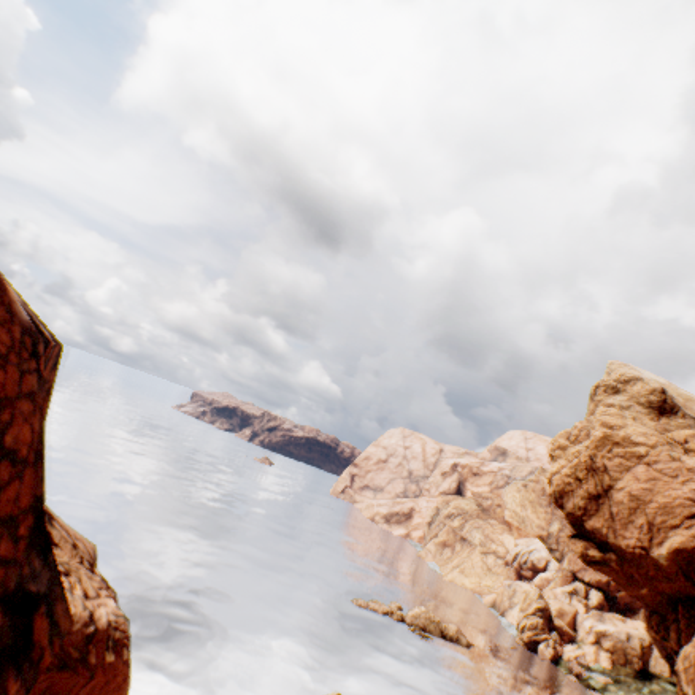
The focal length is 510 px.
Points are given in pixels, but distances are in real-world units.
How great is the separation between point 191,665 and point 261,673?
21.1ft

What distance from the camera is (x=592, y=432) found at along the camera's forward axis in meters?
61.9

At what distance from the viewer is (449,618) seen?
262ft

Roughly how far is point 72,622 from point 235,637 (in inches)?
1941

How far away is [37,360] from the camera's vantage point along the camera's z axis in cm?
667

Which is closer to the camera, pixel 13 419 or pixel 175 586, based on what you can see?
pixel 13 419

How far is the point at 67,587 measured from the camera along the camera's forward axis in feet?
43.2

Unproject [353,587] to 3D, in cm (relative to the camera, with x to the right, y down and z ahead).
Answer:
(65, 3625, 7650)

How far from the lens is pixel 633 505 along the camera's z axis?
2035 inches

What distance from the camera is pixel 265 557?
75.4 m

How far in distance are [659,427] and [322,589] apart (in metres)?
48.2

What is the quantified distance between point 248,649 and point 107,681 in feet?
134

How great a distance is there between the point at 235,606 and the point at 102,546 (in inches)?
674

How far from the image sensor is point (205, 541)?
237 feet

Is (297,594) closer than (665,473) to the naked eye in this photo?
No

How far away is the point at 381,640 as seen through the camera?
6121cm

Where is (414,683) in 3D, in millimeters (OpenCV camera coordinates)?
(6935, 35214, 53512)

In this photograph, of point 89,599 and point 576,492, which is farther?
point 576,492

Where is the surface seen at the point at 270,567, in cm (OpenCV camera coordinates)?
(-1114, 3141, 7203)

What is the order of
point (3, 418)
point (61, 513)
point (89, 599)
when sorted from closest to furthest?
point (3, 418)
point (89, 599)
point (61, 513)

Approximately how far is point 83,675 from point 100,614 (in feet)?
6.43

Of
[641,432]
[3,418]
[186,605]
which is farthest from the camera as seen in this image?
[641,432]

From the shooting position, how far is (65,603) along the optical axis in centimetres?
640
